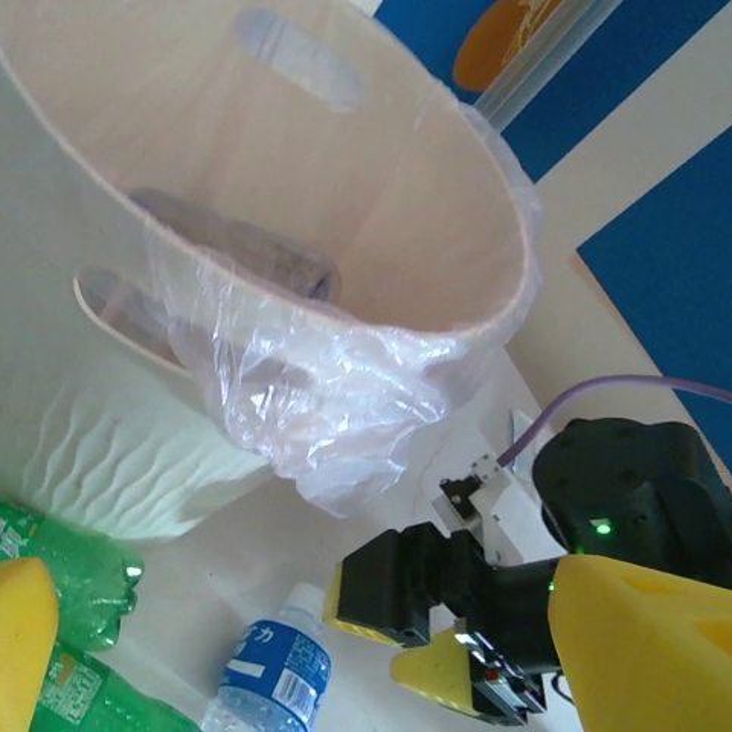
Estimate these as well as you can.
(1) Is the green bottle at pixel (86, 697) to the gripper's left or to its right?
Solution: left
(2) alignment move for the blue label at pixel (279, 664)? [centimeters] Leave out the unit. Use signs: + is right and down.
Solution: (-1.1, 25.4)
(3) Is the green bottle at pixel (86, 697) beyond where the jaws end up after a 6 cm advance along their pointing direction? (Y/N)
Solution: Y.
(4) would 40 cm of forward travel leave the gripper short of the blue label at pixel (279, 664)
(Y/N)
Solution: N.
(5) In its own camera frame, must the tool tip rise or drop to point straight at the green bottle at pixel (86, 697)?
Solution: down
